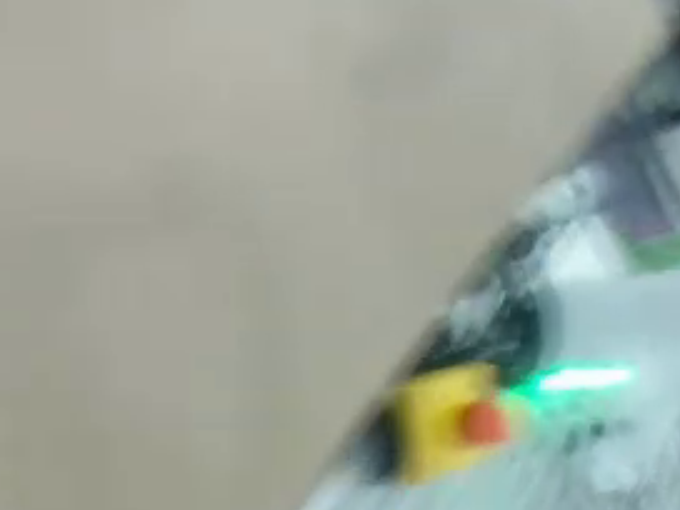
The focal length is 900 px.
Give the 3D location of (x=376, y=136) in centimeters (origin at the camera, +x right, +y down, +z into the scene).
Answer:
(2.2, -7.6, 57.0)

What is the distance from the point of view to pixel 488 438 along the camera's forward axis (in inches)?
25.88

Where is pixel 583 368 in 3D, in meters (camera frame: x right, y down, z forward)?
(0.223, 0.100, 0.800)

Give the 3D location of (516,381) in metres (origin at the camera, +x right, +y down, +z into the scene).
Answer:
(0.157, 0.110, 0.787)

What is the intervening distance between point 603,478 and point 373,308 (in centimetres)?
45.3

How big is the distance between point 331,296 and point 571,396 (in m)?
0.376

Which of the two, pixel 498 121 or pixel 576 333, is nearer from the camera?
pixel 498 121

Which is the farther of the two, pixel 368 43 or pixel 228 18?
pixel 368 43

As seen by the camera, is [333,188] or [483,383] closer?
[333,188]

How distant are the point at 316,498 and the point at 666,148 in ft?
7.940

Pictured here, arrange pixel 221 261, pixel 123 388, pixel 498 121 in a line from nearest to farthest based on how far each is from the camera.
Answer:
pixel 123 388 → pixel 221 261 → pixel 498 121

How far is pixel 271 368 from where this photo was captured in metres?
0.484

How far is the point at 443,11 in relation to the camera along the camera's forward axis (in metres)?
0.640

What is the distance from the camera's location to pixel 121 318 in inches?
16.90

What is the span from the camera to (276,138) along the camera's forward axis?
1.691ft

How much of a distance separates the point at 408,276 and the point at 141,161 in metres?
0.194

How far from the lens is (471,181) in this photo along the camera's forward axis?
0.627 meters

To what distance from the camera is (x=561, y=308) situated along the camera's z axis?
84.8cm

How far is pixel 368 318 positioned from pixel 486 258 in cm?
12.5

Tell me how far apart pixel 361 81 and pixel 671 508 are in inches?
27.32

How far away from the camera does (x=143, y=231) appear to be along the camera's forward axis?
1.469 ft

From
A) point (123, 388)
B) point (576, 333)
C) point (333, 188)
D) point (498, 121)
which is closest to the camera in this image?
point (123, 388)

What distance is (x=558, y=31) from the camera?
74.1 cm
